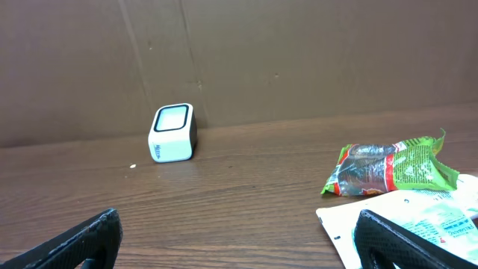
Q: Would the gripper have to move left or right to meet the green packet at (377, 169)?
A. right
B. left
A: A. right
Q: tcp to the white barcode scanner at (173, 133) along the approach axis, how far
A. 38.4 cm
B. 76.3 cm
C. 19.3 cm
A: A. 38.4 cm
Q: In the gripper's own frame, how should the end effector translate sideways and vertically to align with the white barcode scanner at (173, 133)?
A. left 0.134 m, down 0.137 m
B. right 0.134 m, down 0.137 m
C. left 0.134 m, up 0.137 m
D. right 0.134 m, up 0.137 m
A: A. left 0.134 m, down 0.137 m
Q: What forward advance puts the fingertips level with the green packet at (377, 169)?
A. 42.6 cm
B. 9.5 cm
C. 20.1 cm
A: C. 20.1 cm
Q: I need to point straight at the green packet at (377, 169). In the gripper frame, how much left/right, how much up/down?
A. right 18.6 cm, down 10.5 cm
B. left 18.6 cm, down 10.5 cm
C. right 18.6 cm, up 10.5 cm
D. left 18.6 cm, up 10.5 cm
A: A. right 18.6 cm, down 10.5 cm
